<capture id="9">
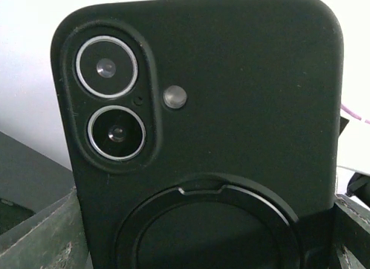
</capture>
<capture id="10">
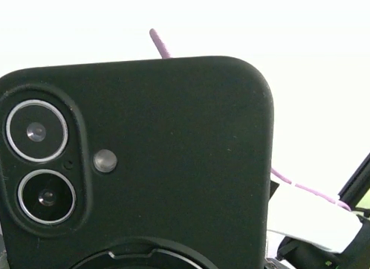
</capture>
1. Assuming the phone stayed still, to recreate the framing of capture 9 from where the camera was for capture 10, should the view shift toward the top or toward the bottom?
Toward the bottom
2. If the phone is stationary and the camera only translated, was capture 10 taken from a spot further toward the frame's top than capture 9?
Yes
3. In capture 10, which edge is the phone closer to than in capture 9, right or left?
Left
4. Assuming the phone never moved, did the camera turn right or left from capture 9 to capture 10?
Right
